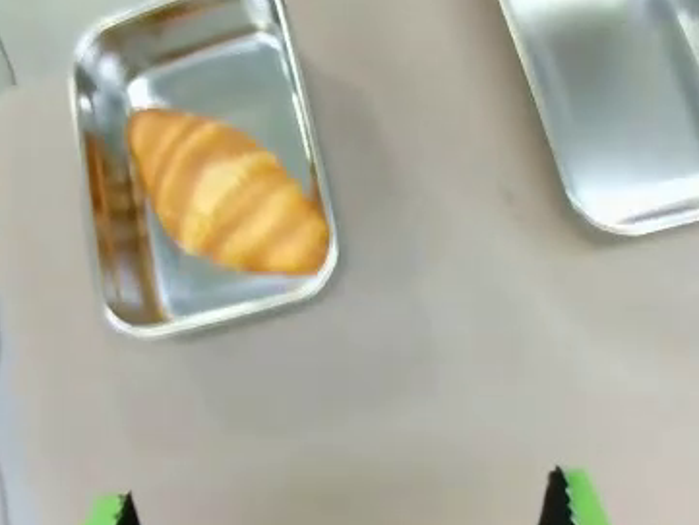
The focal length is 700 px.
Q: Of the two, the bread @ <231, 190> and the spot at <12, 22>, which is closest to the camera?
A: It's the bread @ <231, 190>.
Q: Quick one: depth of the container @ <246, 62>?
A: 40.3 cm from the camera.
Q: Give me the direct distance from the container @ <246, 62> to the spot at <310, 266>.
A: approx 13.7 cm
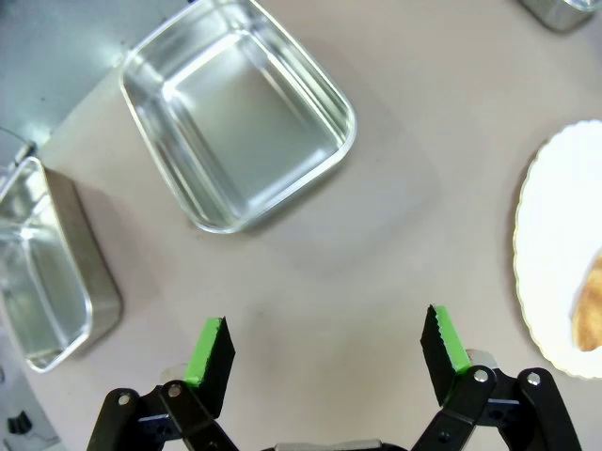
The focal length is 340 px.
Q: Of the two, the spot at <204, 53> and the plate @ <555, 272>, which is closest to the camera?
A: It's the plate @ <555, 272>.
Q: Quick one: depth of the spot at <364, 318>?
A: 24.5 cm from the camera.
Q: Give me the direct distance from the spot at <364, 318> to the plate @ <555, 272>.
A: approx 16.0 cm
